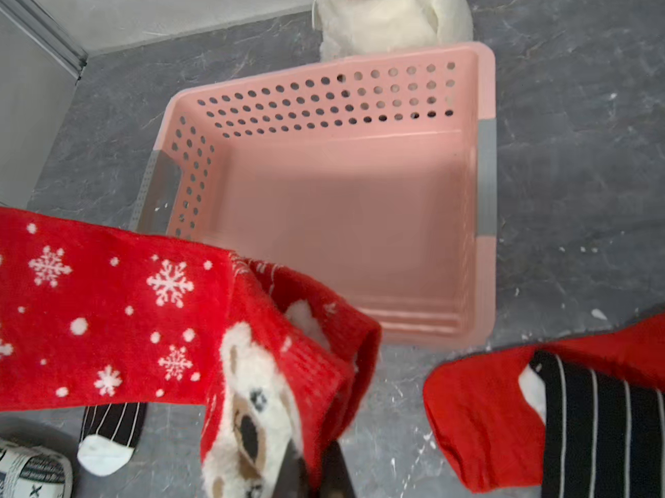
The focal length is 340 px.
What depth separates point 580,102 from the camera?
0.312 m

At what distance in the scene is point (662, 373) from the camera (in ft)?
0.753

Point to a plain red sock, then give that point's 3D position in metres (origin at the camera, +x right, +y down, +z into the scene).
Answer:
(484,420), at (0.109, 0.115, 0.247)

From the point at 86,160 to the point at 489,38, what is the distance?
0.544 metres

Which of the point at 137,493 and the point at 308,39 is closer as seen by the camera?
the point at 137,493

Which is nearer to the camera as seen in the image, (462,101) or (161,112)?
(462,101)

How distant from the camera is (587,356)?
0.246 metres

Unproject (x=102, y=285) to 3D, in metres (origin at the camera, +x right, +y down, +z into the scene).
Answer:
(-0.106, 0.016, 0.153)

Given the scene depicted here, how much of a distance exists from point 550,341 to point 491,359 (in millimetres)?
43

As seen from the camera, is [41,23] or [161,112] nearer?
[161,112]

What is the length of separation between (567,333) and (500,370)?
0.054 meters

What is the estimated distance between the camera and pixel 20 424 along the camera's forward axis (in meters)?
0.371

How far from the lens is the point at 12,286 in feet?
0.466

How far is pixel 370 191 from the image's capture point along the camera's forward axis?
33.4 centimetres

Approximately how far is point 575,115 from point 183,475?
0.455 m

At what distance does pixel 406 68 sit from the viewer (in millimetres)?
284

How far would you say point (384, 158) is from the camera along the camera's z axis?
341 millimetres

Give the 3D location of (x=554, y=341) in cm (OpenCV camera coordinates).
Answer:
(16.0, 6.4, 25.4)
